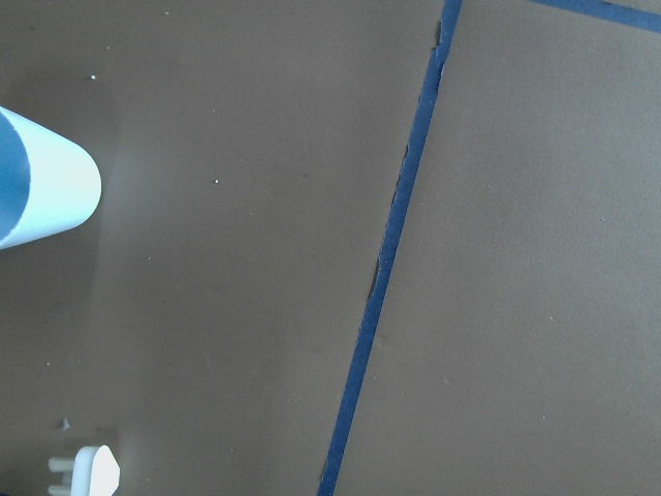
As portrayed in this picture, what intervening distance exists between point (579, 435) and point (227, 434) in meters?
0.226

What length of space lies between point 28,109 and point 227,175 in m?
0.134

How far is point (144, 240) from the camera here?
0.305 meters

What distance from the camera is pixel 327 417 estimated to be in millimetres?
308

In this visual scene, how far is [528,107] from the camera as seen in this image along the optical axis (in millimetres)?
291

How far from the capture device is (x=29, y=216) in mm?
226

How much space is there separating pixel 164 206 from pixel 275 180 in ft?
0.238

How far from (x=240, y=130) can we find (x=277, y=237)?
0.231 feet

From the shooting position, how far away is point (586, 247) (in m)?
0.295

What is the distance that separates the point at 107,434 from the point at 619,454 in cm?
33.1

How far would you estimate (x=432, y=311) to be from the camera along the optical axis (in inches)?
11.87

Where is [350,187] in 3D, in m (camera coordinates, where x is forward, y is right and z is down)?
(0.298, 0.012, -0.037)

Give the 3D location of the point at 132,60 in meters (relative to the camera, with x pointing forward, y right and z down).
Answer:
(0.298, -0.124, -0.116)

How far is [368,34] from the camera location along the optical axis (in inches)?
11.48

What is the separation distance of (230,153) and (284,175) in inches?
1.43

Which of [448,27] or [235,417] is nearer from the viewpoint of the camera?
[448,27]

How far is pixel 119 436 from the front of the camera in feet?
1.031

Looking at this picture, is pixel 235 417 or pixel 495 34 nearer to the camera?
pixel 495 34

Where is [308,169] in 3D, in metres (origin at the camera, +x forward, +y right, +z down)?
(0.298, -0.015, -0.048)

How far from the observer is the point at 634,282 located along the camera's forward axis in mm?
296
